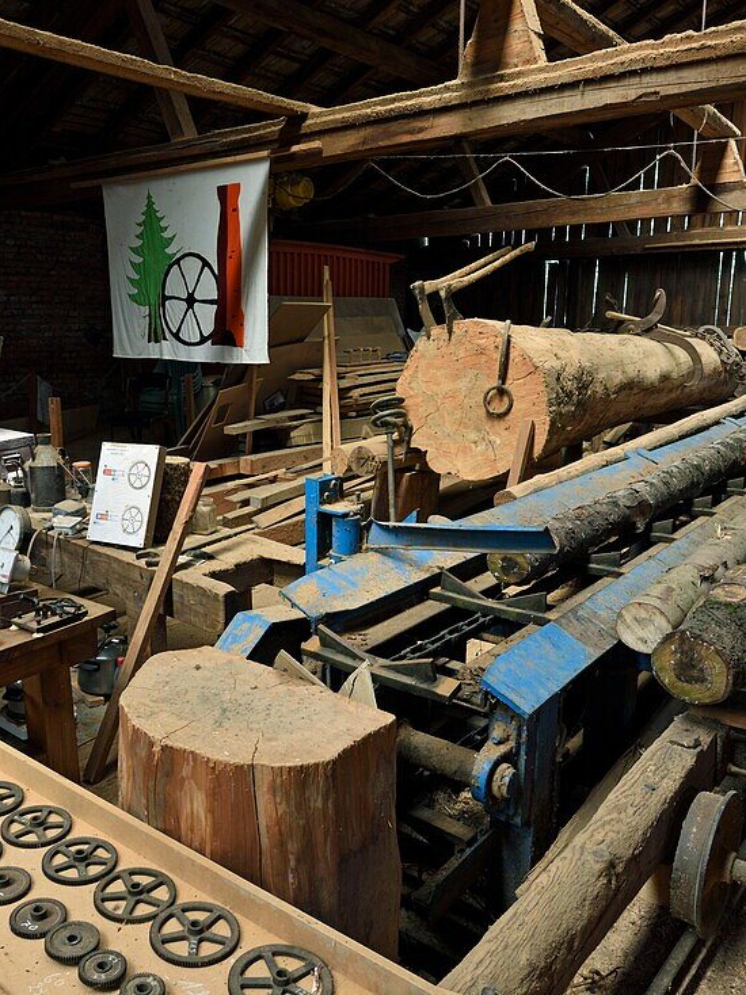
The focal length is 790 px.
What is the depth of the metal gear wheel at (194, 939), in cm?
122.2
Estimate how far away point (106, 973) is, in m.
1.181
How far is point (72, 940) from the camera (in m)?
1.231
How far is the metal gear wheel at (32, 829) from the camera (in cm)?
152.0
